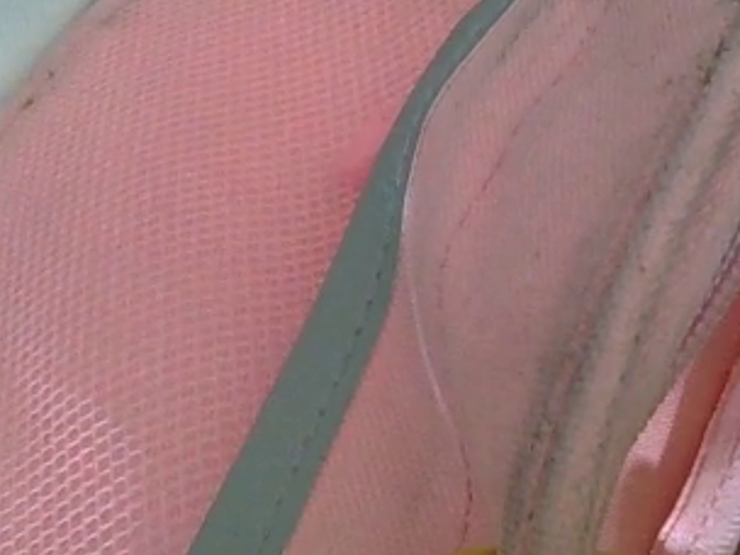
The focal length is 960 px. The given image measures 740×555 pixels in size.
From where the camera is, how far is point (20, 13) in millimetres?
195

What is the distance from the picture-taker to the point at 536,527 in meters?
0.08

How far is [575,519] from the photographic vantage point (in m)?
0.08

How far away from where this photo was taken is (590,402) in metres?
0.08
